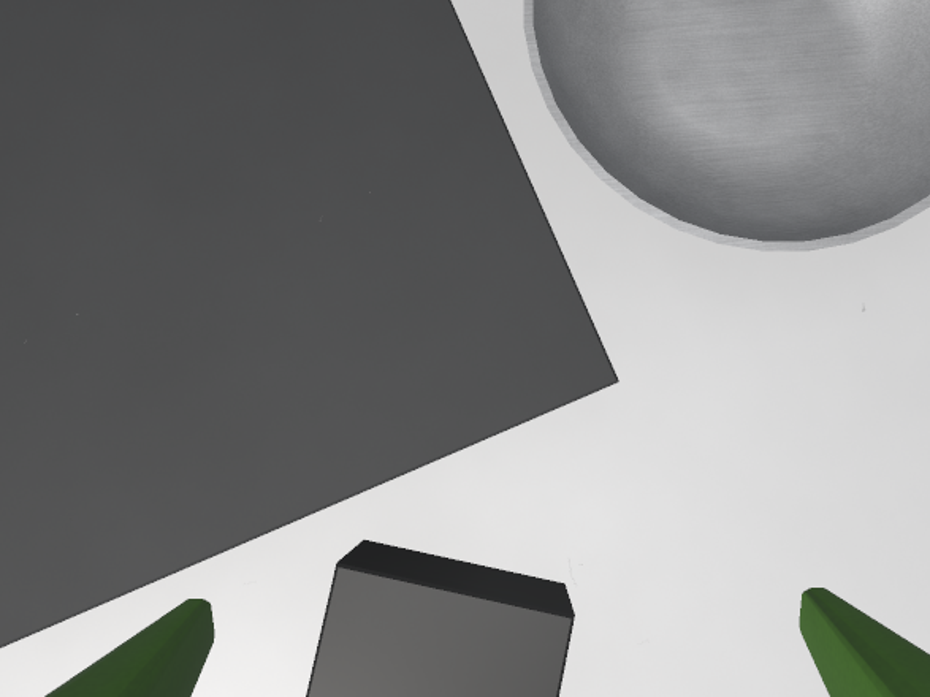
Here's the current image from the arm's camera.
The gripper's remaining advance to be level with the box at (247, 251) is 4.8 inches.
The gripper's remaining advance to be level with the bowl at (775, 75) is 7.4 inches.
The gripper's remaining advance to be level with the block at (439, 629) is 3.3 inches.
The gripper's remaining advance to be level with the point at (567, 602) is 3.9 inches.
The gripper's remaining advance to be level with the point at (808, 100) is 7.3 inches.
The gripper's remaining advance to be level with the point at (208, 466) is 3.8 inches.
